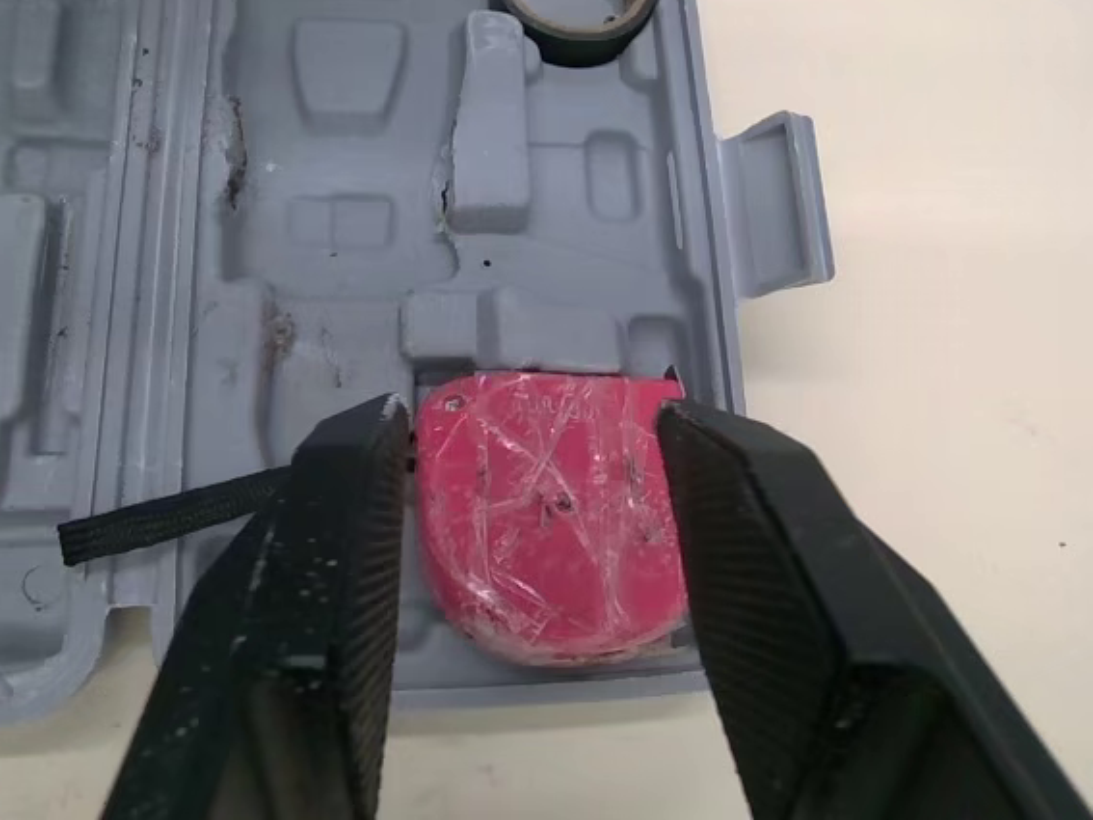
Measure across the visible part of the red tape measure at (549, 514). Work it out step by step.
Physical span ≈ 5.7 cm
Endpoints: (547, 372), (553, 663)
Apparent span = √((553 − 547)² + (663 − 372)²) = 291 px
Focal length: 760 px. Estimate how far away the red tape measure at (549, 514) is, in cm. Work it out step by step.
Distance = focal length × physical span ÷ apparent span = 760 × 5.7 ÷ 291 = 14.9 cm
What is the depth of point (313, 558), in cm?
6.7
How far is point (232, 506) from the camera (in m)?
0.142
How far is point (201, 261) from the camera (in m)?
0.161
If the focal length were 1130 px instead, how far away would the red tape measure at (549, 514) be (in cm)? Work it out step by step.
Distance = focal length × physical span ÷ apparent span = 1130 × 5.7 ÷ 291 = 22.1 cm
